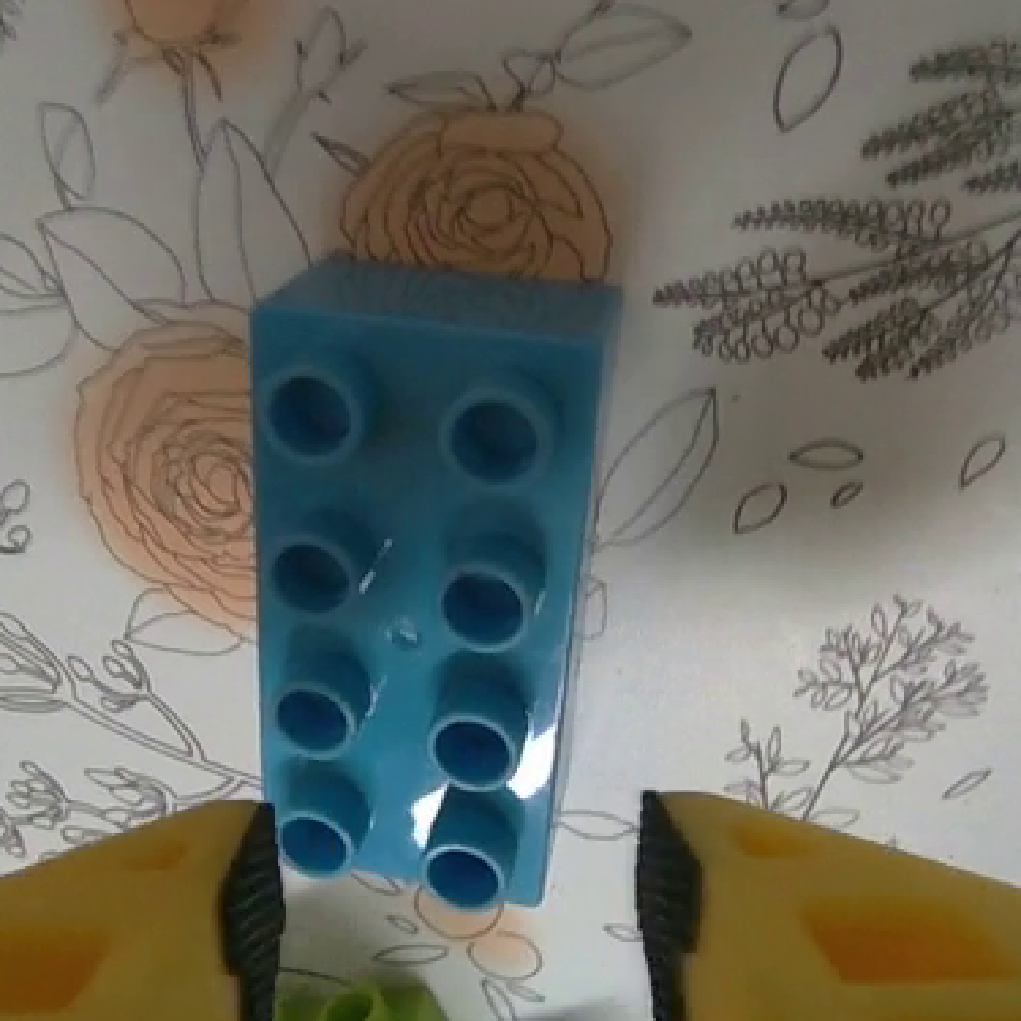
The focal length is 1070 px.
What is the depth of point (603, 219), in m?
0.102
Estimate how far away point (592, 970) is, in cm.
14.0
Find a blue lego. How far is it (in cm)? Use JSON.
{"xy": [423, 398], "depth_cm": 9.2}
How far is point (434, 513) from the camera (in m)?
0.096
